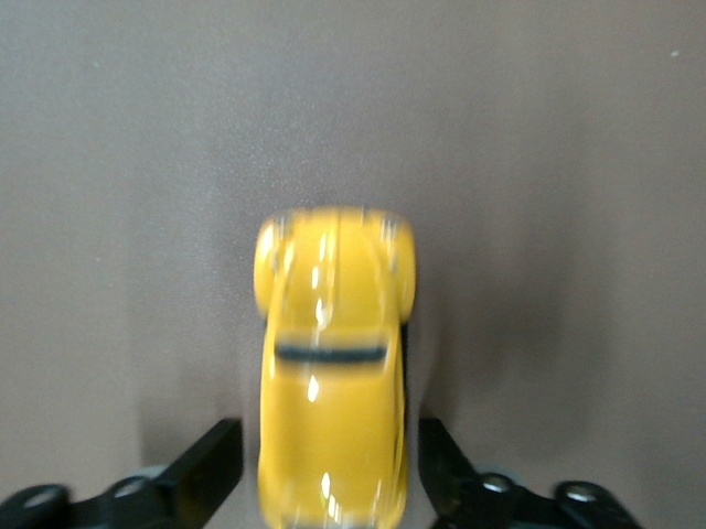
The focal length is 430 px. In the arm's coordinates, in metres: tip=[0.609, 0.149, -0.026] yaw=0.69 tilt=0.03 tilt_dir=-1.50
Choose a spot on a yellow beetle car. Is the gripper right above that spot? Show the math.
Yellow beetle car: pixel (334, 267)
Spot straight below the gripper: (329, 430)
Error right in the image ≈ 0.006 m
Error up in the image ≈ 0.067 m
Image right, in the arm's axes = (cos(yaw), sin(yaw)) = (cos(0.69), sin(0.69)) = (0.771, 0.637)
Image up, in the arm's axes = (-sin(yaw), cos(yaw)) = (-0.637, 0.771)
Move = error right × image right + error up × image up = 0.006 × (0.771, 0.637) + 0.067 × (-0.637, 0.771) = (-0.038, 0.055) m
Goal = tip + move = (0.609, 0.149) + (-0.038, 0.055) = (0.571, 0.204) m
Distance to move = √((-0.038)² + 0.055²) = 0.067 m
Lined up (within 0.02 m)? 0.067 ≥ 0.02, so no
